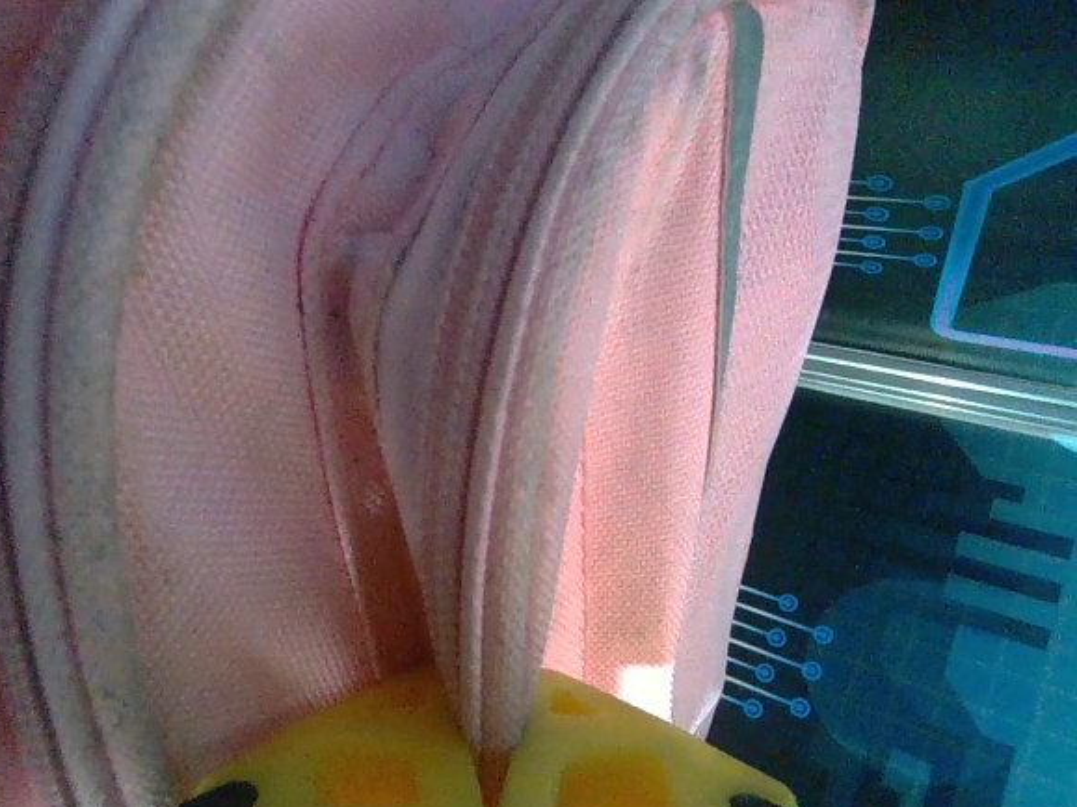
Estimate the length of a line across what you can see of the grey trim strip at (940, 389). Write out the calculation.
Physical size ~ 5.0 cm
Opposite edges: (936, 414), (945, 365)
Size in pixels = sqrt((945 - 936)**2 + (414 - 365)**2) = 50 px
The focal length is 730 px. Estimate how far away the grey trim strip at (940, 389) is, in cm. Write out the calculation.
Distance = focal length * physical size / size in pixels = 730 * 5.0 / 50 = 73.0 cm
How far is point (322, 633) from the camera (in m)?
0.080
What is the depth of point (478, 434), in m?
0.065
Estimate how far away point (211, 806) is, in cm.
6.0
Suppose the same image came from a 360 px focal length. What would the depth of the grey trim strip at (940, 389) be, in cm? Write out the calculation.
Distance = focal length * physical size / size in pixels = 360 * 5.0 / 50 = 36.0 cm
